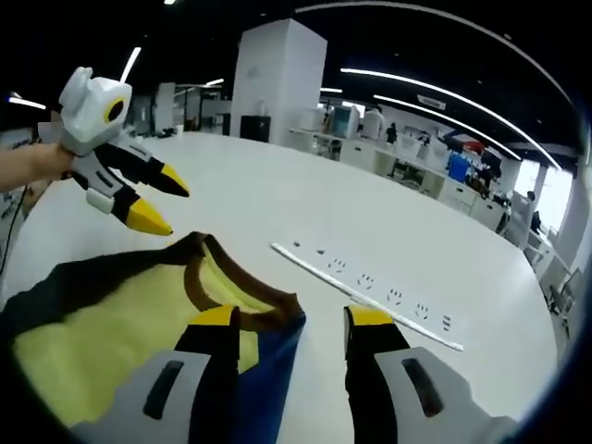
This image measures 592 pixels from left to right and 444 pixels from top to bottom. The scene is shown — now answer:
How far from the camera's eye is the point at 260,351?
13.2 cm

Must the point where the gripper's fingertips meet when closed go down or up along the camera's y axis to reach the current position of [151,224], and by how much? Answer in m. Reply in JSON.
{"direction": "up", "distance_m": 0.054}

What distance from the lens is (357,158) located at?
1952 millimetres

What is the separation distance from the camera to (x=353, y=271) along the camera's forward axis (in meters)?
0.236

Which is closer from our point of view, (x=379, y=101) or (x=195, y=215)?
(x=195, y=215)

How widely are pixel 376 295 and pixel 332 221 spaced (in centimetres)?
16.5

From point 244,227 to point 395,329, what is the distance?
25.4cm

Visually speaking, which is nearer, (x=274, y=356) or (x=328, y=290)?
(x=274, y=356)

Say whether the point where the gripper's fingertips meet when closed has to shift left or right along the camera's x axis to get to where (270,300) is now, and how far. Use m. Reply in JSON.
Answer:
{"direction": "left", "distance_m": 0.032}

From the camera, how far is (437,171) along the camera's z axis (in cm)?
152.9

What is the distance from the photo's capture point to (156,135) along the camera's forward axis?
3.741 feet

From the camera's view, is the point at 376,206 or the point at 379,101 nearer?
the point at 376,206

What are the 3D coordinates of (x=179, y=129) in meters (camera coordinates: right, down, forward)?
(-0.888, -0.740, 1.233)

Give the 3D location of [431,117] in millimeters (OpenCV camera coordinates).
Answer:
(4304, -3279, 4267)

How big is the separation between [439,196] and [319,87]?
99.63 inches

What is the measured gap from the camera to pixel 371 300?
0.197m

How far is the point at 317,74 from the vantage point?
2513mm

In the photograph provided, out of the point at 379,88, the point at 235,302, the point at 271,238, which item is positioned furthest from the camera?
the point at 379,88

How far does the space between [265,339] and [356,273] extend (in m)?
0.142

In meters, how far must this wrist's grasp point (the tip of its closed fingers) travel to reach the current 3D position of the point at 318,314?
0.062

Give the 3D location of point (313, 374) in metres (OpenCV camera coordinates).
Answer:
(0.017, 0.122, 0.123)

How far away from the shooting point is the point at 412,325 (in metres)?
0.165

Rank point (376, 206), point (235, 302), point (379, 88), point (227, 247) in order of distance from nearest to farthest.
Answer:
point (235, 302)
point (227, 247)
point (376, 206)
point (379, 88)

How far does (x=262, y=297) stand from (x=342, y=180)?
18.34 inches

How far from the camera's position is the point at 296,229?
0.997 ft

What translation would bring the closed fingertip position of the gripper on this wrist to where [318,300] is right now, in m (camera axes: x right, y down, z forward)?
(0.016, 0.026, 0.066)

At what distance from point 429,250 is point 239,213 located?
35.1 centimetres
